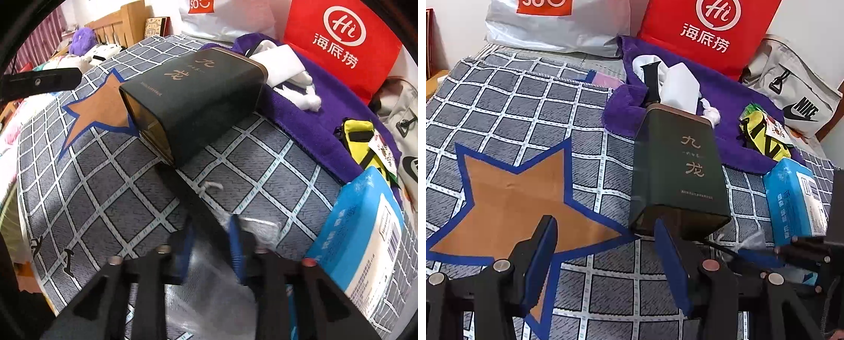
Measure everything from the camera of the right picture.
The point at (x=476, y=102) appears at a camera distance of 0.23 m.
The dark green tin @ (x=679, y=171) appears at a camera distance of 0.19 m.
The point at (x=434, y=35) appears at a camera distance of 0.38 m.
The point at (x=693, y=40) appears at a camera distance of 0.37 m.
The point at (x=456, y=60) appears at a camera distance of 0.46 m.
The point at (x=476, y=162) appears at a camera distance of 0.19 m.
